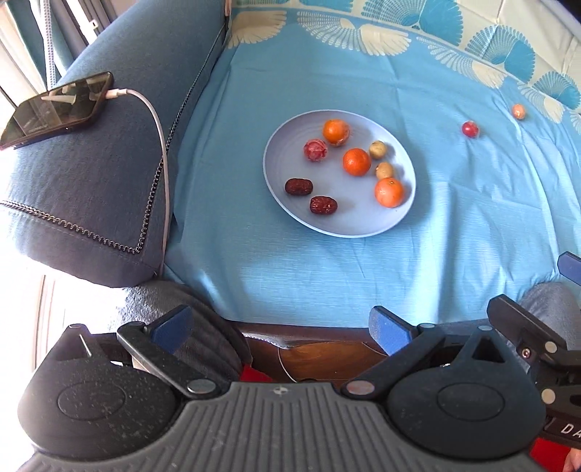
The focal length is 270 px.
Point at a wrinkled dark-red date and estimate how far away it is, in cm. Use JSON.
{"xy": [321, 205], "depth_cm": 31.1}
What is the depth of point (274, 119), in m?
0.38
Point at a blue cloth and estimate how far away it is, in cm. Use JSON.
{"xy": [495, 212], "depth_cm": 33.1}
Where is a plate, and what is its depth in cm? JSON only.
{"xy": [360, 217], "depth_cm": 32.4}
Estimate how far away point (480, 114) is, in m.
0.40
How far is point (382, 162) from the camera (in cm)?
33.6
